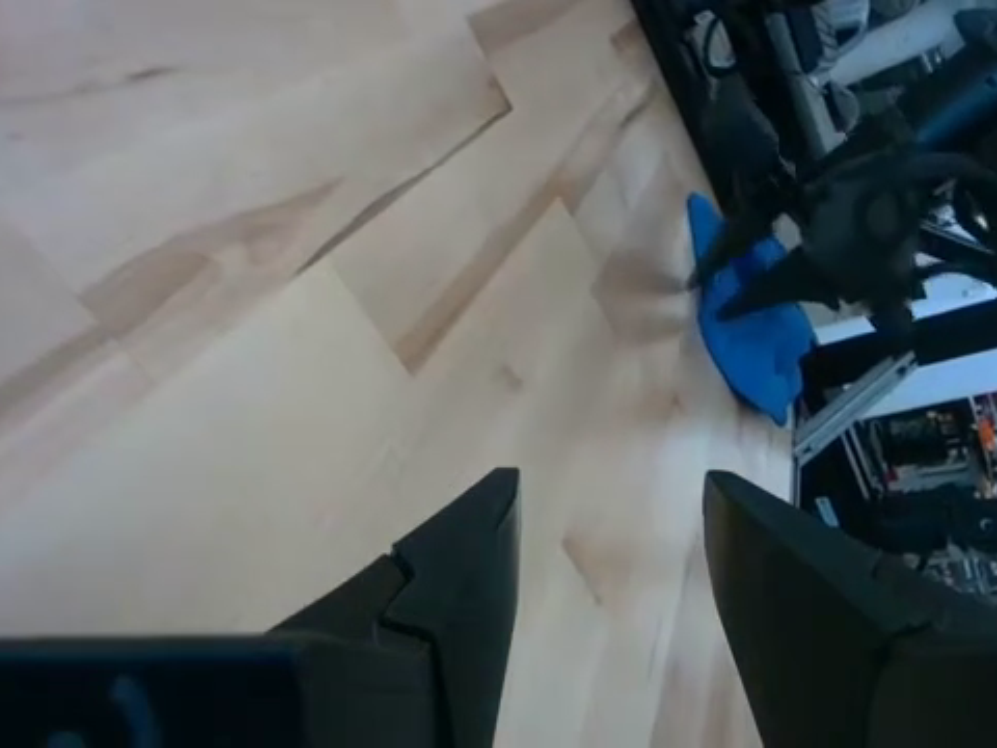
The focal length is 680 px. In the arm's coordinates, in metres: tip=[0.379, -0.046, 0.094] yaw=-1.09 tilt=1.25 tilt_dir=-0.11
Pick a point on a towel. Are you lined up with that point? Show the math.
Towel: at (744, 335)
Where the gripper would land if it went straight down: (266, 574)
Gap right in the image ≈ 0.296 m
Gap up in the image ≈ 0.229 m
Image right, in the arm's axes = (cos(yaw), sin(yaw)) = (cos(-1.09), sin(-1.09)) = (0.462, -0.887)
Image up, in the arm's axes = (-sin(yaw), cos(yaw)) = (0.887, 0.462)
Move = gap right × image right + gap up × image up = 0.296 × (0.462, -0.887) + 0.229 × (0.887, 0.462) = (0.340, -0.157) m
Goal = tip + move = (0.379, -0.046) + (0.340, -0.157) = (0.719, -0.203) m
Length of the move = √(0.340² + (-0.157)²) = 0.374 m
Lined up (within 0.02 m)? 0.374 ≥ 0.02, so no
